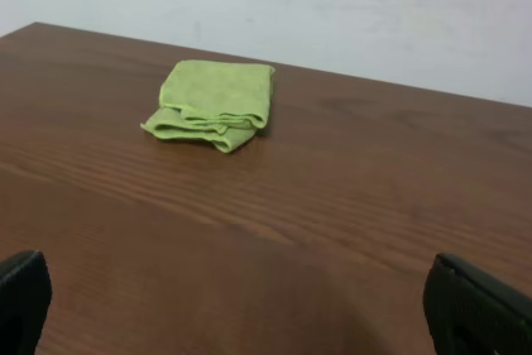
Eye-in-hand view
[INFO] the green cloth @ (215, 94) left or right of hand: left
